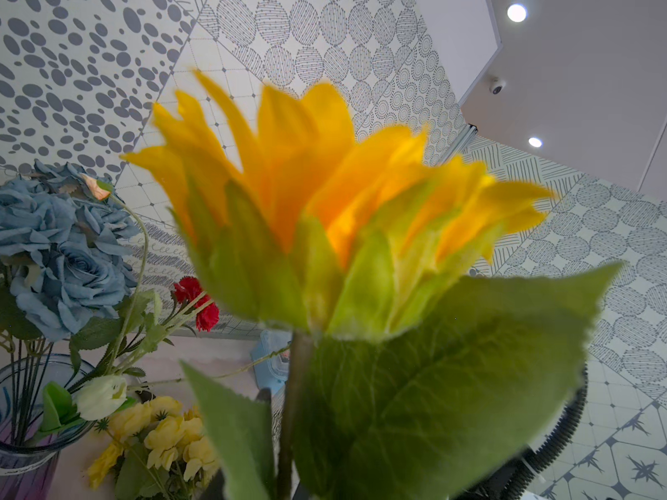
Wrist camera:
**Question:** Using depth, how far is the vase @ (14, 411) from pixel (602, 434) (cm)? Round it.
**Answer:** 98 centimetres

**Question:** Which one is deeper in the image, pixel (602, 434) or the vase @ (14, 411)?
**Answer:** pixel (602, 434)

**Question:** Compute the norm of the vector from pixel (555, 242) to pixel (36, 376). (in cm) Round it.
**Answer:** 101 centimetres

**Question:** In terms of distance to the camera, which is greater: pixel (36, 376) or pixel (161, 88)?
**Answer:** pixel (161, 88)

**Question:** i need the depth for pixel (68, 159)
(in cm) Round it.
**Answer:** 42 centimetres

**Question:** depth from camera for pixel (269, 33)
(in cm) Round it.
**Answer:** 49 centimetres

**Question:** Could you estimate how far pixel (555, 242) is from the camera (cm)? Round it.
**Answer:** 77 centimetres

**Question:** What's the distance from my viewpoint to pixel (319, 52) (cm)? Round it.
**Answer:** 56 centimetres

